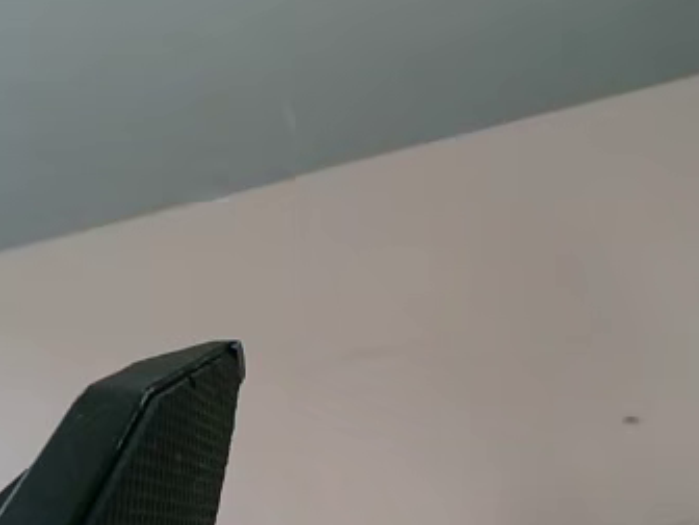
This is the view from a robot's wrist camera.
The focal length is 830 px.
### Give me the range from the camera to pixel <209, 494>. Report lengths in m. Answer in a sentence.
Along the camera's viewing axis, pixel <209, 494> is 0.090 metres out.

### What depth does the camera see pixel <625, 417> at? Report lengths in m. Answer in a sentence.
Pixel <625, 417> sits 0.344 metres from the camera.

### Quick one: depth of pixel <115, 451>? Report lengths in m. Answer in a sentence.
From where the picture was taken, pixel <115, 451> is about 0.069 metres away.

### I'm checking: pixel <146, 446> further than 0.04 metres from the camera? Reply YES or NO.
YES

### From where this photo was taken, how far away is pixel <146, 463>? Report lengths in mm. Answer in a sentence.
The z-distance from the camera to pixel <146, 463> is 72 millimetres.

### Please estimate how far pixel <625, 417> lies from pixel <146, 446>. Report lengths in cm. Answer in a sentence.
Pixel <625, 417> and pixel <146, 446> sit about 30.9 centimetres from each other.

